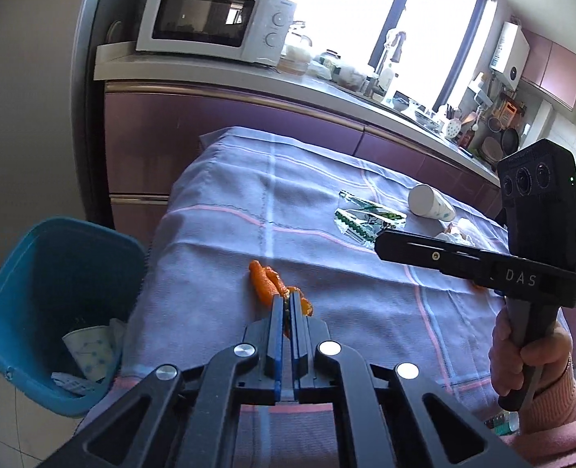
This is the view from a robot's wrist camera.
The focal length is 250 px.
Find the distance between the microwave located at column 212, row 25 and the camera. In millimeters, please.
It's 514mm away.
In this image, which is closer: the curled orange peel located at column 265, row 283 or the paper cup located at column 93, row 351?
Pretty sure it's the curled orange peel.
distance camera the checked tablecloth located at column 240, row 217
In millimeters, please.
The camera is 229mm from the checked tablecloth located at column 240, row 217.
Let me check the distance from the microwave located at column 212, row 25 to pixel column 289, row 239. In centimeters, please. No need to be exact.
Around 71cm, point to point.
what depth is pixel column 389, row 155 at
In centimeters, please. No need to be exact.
Estimated at 79cm.
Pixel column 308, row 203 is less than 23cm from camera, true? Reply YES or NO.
NO
